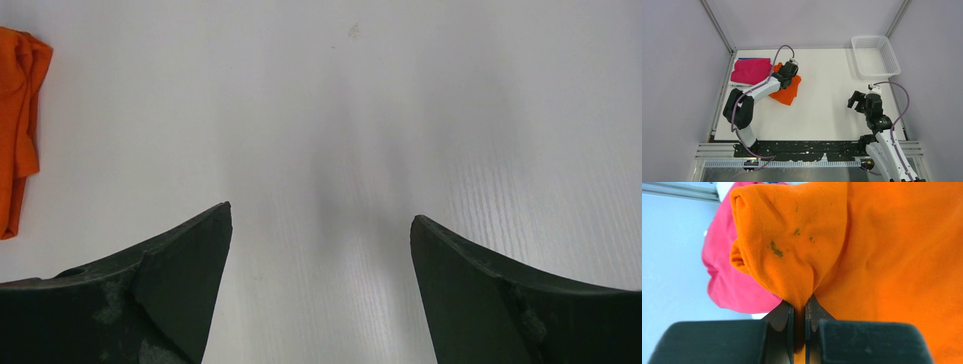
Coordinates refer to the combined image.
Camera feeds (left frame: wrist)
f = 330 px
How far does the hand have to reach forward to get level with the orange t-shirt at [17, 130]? About 7.0 in, forward only.
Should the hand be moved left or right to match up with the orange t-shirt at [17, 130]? Easy: left.
